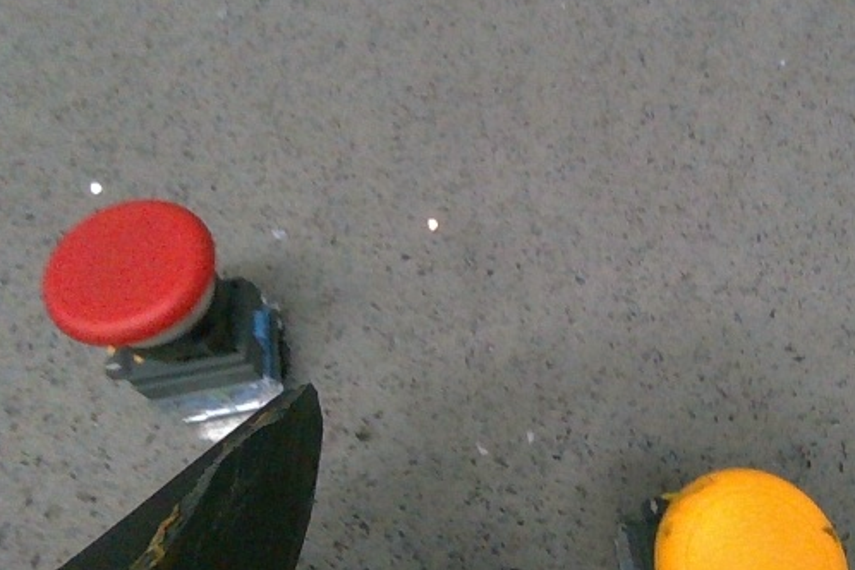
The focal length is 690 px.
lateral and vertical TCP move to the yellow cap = 0.03 metres to the right, then 0.04 metres down.
